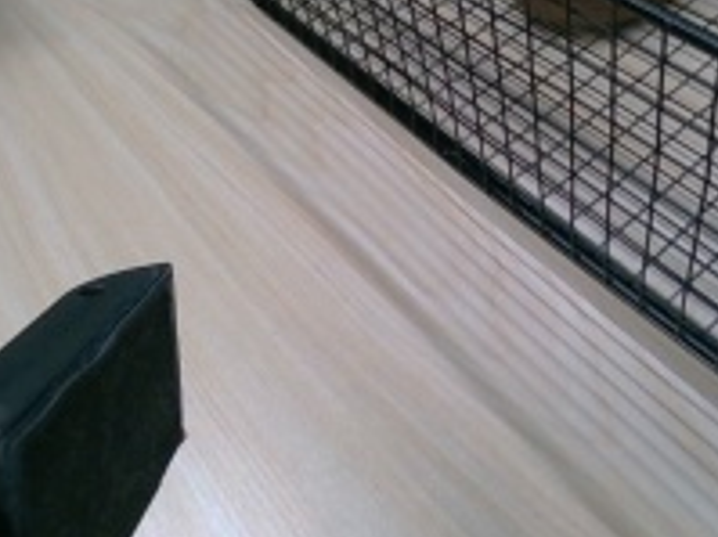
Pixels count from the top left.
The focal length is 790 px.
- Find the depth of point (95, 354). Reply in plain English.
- That's 0.076 m.
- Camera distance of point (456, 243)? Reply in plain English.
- Looks like 0.255 m.
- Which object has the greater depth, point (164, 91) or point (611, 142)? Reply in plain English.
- Point (164, 91) is further away.
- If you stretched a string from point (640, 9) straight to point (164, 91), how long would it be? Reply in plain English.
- About 0.237 m, straight-line.
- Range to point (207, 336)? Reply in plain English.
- Looks like 0.260 m.
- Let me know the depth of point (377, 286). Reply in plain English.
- The camera is 0.254 m from point (377, 286).
